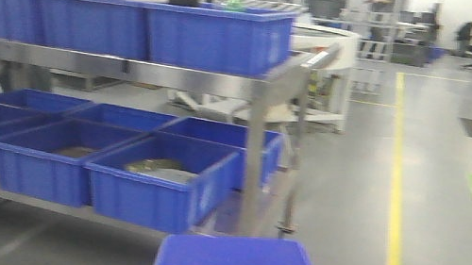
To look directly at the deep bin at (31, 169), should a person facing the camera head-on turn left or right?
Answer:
right
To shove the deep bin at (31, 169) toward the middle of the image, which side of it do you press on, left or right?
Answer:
left
